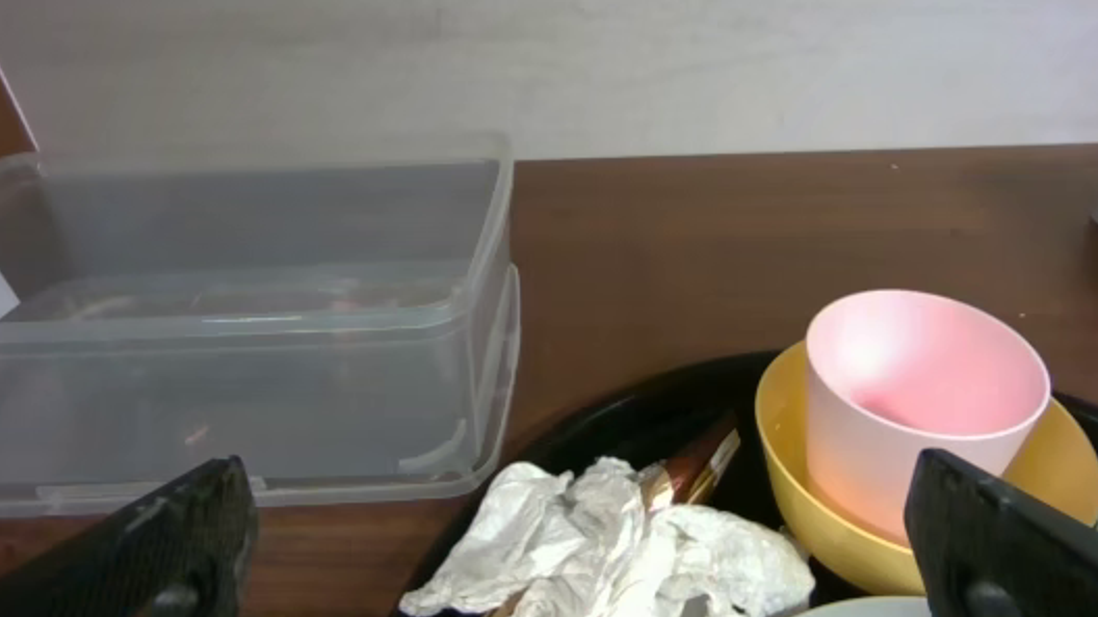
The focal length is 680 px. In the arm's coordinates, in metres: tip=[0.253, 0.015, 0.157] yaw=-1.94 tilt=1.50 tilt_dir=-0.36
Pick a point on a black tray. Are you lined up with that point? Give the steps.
Black tray: pixel (637, 424)
Going straight down, the gripper lands: below the image
Error right in the image ≈ 0.017 m
Error up in the image ≈ 0.172 m
Image right, in the arm's axes = (cos(yaw), sin(yaw)) = (cos(-1.94), sin(-1.94)) = (-0.361, -0.933)
Image up, in the arm's axes = (-sin(yaw), cos(yaw)) = (0.933, -0.361)
Move = error right * image right + error up * image up = 0.017 * (-0.361, -0.933) + 0.172 * (0.933, -0.361) = (0.154, -0.078) m
Goal = tip + move = (0.253, 0.015) + (0.154, -0.078) = (0.407, -0.063) m
Distance to move = sqrt(0.154^2 + (-0.078)^2) = 0.173 m
Lined up (within 0.02 m)? 0.173 >= 0.02, so no
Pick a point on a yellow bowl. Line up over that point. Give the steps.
Yellow bowl: pixel (1053, 470)
Going straight down, the gripper lands: below the image
Error right in the image ≈ 0.171 m
Error up in the image ≈ 0.112 m
Image right, in the arm's axes = (cos(yaw), sin(yaw)) = (cos(-1.94), sin(-1.94)) = (-0.361, -0.933)
Image up, in the arm's axes = (-sin(yaw), cos(yaw)) = (0.933, -0.361)
Move = error right * image right + error up * image up = 0.171 * (-0.361, -0.933) + 0.112 * (0.933, -0.361) = (0.043, -0.200) m
Goal = tip + move = (0.253, 0.015) + (0.043, -0.200) = (0.296, -0.185) m
Distance to move = sqrt(0.043^2 + (-0.200)^2) = 0.205 m
Lined up to begin with (within 0.02 m)? 0.205 >= 0.02, so no
